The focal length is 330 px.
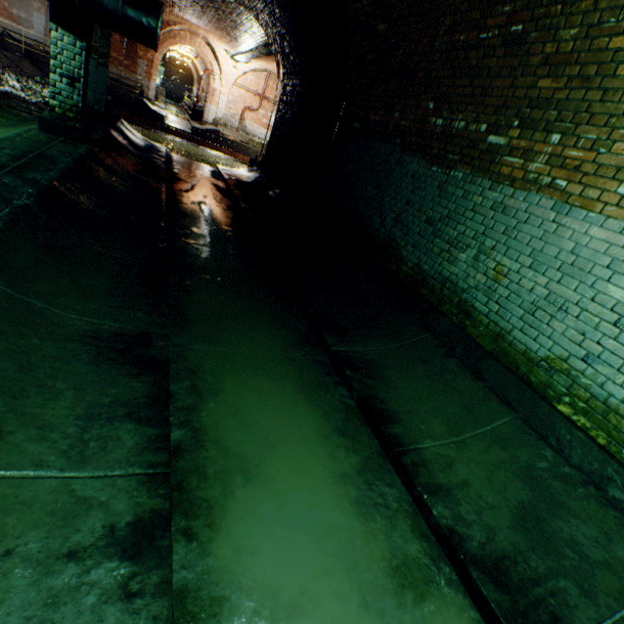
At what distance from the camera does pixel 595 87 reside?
2900 millimetres

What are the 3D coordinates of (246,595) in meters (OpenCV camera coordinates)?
(-0.31, 1.34, 1.57)

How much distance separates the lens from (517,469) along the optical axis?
2704 millimetres

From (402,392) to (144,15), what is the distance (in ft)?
20.3

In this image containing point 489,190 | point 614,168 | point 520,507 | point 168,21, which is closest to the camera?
point 520,507

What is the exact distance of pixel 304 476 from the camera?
2.23 metres

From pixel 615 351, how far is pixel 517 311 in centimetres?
84

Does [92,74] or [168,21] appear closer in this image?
[92,74]

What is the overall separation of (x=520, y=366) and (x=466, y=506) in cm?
157

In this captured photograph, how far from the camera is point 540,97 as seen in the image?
332 cm

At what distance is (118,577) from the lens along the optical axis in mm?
1338

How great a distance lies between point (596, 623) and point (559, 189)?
10.7ft

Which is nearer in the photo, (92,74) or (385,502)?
(385,502)

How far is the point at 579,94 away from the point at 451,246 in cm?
177

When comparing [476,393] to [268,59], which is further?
[268,59]

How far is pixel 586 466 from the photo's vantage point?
2.66m

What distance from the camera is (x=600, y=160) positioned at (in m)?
2.87

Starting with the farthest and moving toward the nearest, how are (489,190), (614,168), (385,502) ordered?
(489,190), (614,168), (385,502)

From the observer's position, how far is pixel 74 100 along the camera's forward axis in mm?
5210

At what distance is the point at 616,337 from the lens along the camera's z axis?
2677 mm

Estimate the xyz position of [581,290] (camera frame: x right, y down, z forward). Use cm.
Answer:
(236, -19, 291)

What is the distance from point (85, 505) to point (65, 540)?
0.15m

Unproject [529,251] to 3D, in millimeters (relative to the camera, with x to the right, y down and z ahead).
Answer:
(2190, -616, 3331)
